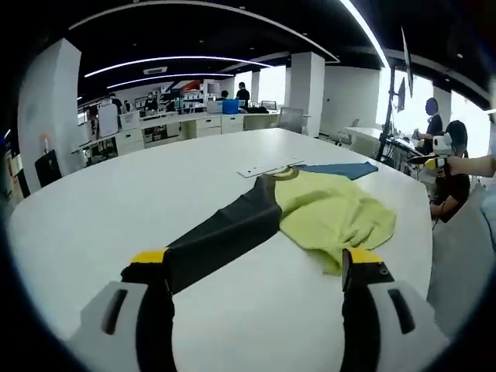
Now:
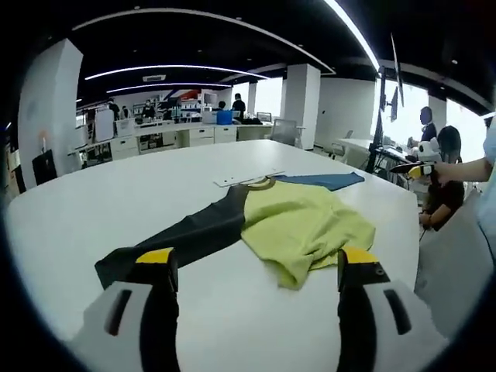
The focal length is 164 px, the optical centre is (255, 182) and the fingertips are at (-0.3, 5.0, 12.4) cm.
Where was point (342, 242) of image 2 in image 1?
[370, 230]
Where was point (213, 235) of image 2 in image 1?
[252, 228]
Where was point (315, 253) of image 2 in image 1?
[351, 240]
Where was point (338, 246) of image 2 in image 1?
[368, 233]
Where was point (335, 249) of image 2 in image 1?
[366, 236]
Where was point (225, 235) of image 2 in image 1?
[265, 227]
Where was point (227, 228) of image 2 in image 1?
[266, 219]
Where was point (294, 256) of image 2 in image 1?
[333, 244]
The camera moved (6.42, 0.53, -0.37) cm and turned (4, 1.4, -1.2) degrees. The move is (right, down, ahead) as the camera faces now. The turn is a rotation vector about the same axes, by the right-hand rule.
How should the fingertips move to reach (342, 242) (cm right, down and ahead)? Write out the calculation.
In image 1: (370, 230)
Lens distortion: too large to triangulate
Depth by eye ≈ 27.9 cm
Right of the camera ≈ 17.4 cm
Down from the camera ≈ 12.1 cm
Offset = (right, down, depth) - fingertips = (17.4, 12.1, 27.9) - (-0.3, 5.0, 12.4) = (17.7, 7.1, 15.5) cm
Would the fingertips close on that exact spot? no
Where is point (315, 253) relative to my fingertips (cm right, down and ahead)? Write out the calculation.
In image 1: (351, 240)
Lens distortion: too large to triangulate
Depth by eye ≈ 25.0 cm
Right of the camera ≈ 10.3 cm
Down from the camera ≈ 12.2 cm
Offset = (right, down, depth) - fingertips = (10.3, 12.2, 25.0) - (-0.3, 5.0, 12.4) = (10.6, 7.2, 12.6) cm
Would the fingertips close on that exact spot? no
